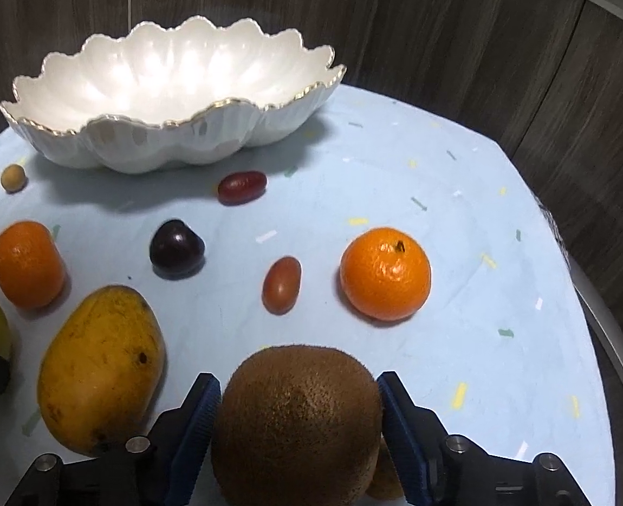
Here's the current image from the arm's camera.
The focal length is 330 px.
Input: In this photo, does the blue cloth seen at (481, 200) lie less than 0.54 m from the point the shot was taken from?
a. Yes b. No
Output: a. Yes
Input: Next, the distance between the blue cloth seen at (481, 200) and the fuzzy brown kiwi seen at (297, 433).
a. 0.123 m b. 0.259 m c. 0.058 m d. 0.027 m
Output: b. 0.259 m
Input: how far away is the spot at (216, 222) from the spot at (195, 67)
a. 0.600 m b. 0.381 m c. 0.242 m d. 0.944 m
Output: c. 0.242 m
Input: Please tell me whether the spot at (157, 215) or the fuzzy brown kiwi seen at (297, 433) is farther from the camera.
a. the fuzzy brown kiwi seen at (297, 433) b. the spot at (157, 215)
Output: b. the spot at (157, 215)
Input: Could you estimate how much farther the spot at (195, 67) is from the camera than the spot at (14, 382)?
a. 0.458 m b. 0.218 m
Output: b. 0.218 m
Input: Tell me the distance from the viewpoint to the spot at (239, 110).
a. 0.051 m b. 0.159 m c. 0.090 m
Output: b. 0.159 m
